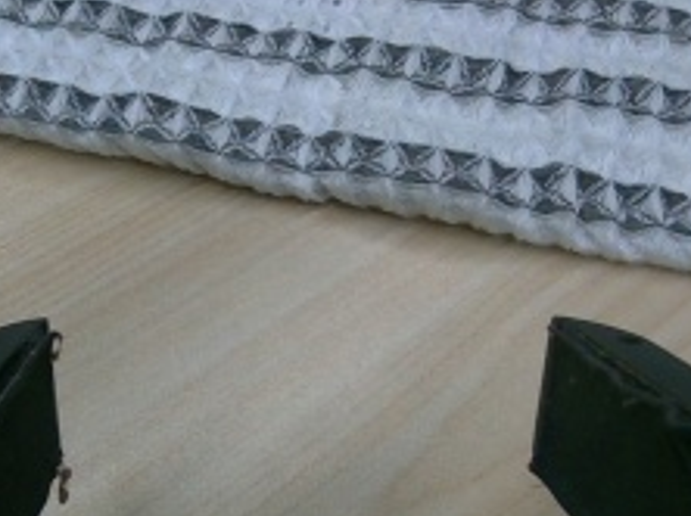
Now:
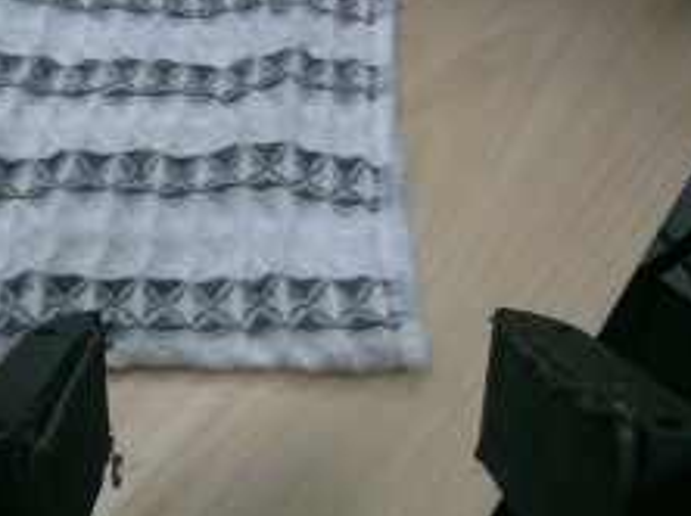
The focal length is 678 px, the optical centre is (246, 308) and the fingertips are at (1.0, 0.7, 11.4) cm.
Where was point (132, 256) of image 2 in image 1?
[640, 167]
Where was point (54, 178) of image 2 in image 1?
[561, 90]
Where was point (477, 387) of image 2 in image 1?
out of view
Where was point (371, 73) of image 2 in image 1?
out of view
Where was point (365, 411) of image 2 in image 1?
out of view
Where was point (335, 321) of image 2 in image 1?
out of view
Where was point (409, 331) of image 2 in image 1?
out of view
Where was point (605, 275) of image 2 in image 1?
out of view
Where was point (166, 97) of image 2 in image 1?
[648, 35]
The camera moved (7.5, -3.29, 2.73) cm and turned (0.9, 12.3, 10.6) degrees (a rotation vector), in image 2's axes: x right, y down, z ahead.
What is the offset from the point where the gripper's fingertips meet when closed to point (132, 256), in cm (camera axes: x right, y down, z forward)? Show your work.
Match in image 1: (640, 167)
Lens distortion: small
Corrected for the turn = (640, 167) rotated by (-0.9, -12.3, -10.6) degrees = (437, 139)
Shift in x = 437 - 132 = 305 px
Pixels from centre = 437 - 246 = 191 px
Depth = (focal length * move right - pixels from centre * move ahead) / shift = (678 * 7.5 - 191 * 2.73) / 305 = (5085 - 521.43) / 305 = 4563.57 / 305 = 15.0 cm
Right of the camera = (x - centre x) * depth / focal length = (132 - 246) * 15.0 / 678 = -2.5 cm
Down from the camera = (y - centre y) * depth / focal length = (256 - 308) * 15.0 / 678 = -1.2 cm
From the fingertips = (right, down, depth) - fingertips = (-2.5, -1.2, 15.0) - (1.0, 0.7, 11.4) = (-3.5, -1.9, 3.6) cm
Would closing now pinch that exact spot? no
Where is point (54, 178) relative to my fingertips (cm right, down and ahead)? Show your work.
Match in image 1: (561, 90)
Lens distortion: small
Corrected for the turn = (561, 90) rotated by (-0.9, -12.3, -10.6) degrees = (357, 78)
Shift in x = 357 - 54 = 303 px
Pixels from centre = 357 - 246 = 111 px
Depth = (focal length * move right - pixels from centre * move ahead) / shift = (678 * 7.5 - 111 * 2.73) / 303 = (5085 - 303.03) / 303 = 4781.97 / 303 = 15.8 cm
Right of the camera = (x - centre x) * depth / focal length = (54 - 246) * 15.8 / 678 = -4.5 cm
Down from the camera = (y - centre y) * depth / focal length = (178 - 308) * 15.8 / 678 = -3.0 cm
From the fingertips = (right, down, depth) - fingertips = (-4.5, -3.0, 15.8) - (1.0, 0.7, 11.4) = (-5.5, -3.7, 4.4) cm
Would closing now pinch that exact spot? no
